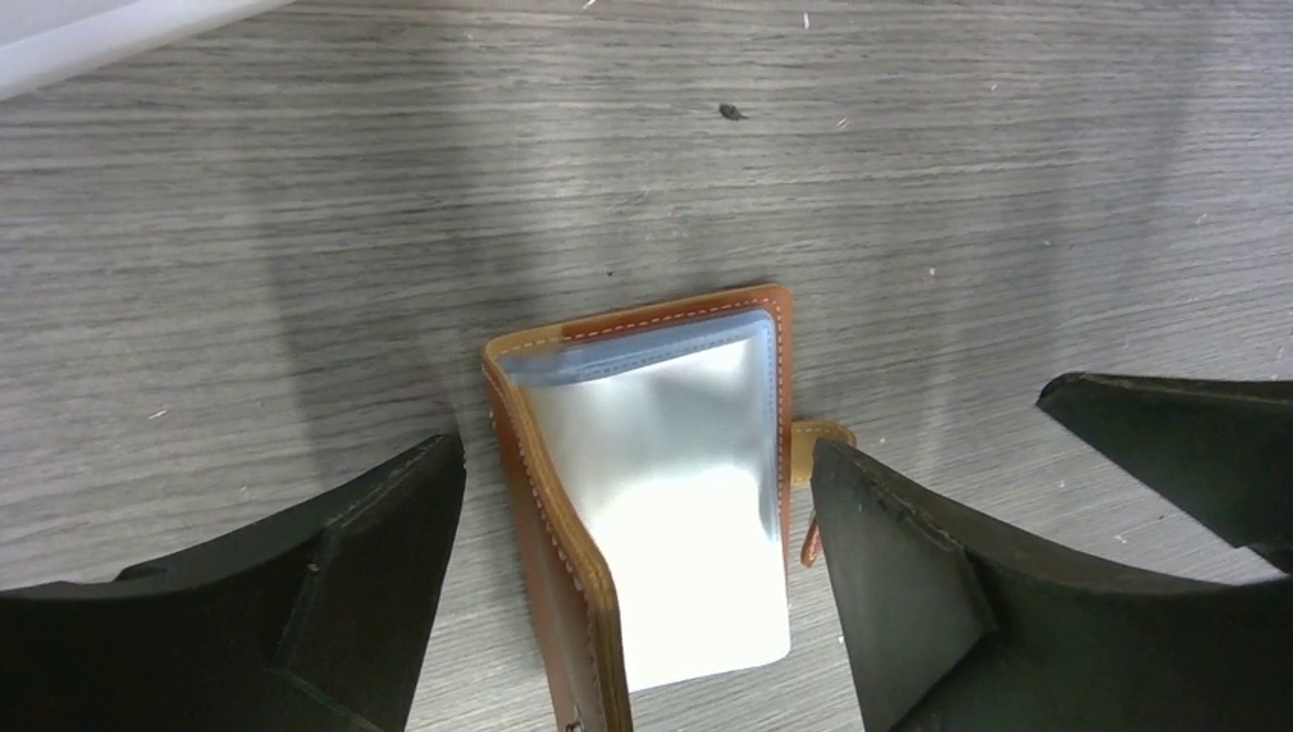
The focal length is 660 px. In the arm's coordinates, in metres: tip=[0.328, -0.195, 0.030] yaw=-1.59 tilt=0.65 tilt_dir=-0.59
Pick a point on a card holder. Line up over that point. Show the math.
Card holder: at (653, 450)
Going straight down, the gripper lands at: (632, 448)
Error right in the image ≈ 0.004 m
Error up in the image ≈ 0.000 m
Image right, in the arm's axes = (cos(yaw), sin(yaw)) = (cos(-1.59), sin(-1.59)) = (-0.019, -1.000)
Image up, in the arm's axes = (-sin(yaw), cos(yaw)) = (1.000, -0.019)
Move = error right × image right + error up × image up = 0.004 × (-0.019, -1.000) + 0.000 × (1.000, -0.019) = (0.000, -0.004) m
Goal = tip + move = (0.328, -0.195) + (0.000, -0.004) = (0.328, -0.199) m
Length of the move = √(0.000² + (-0.004)²) = 0.004 m
Already lined up (within 0.02 m)? 0.004 < 0.02, so yes
